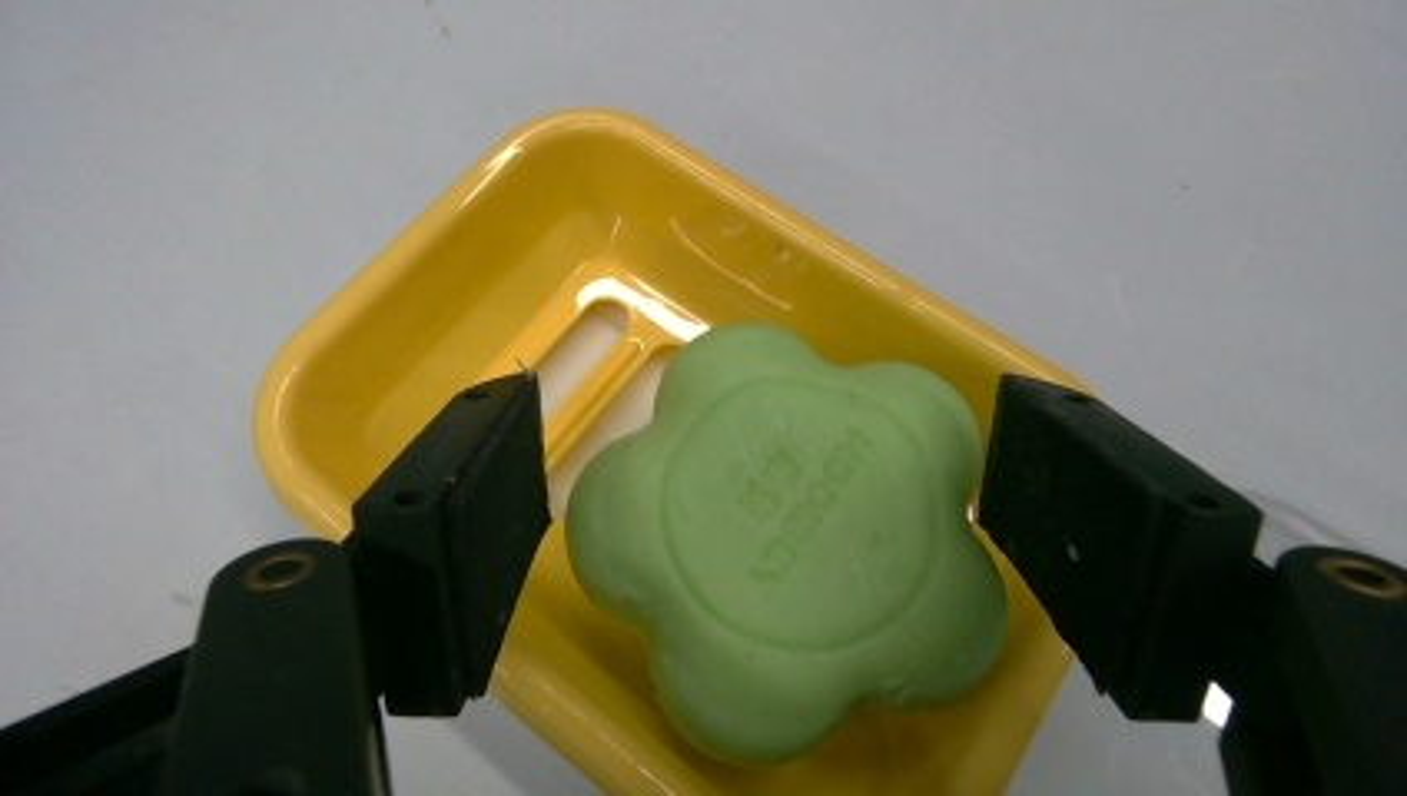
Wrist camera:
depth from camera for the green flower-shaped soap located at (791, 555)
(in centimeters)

10 cm

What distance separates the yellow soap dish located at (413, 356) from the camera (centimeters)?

14 cm

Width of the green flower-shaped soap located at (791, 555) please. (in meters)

0.05 m

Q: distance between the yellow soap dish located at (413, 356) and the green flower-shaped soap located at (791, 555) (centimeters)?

8 cm

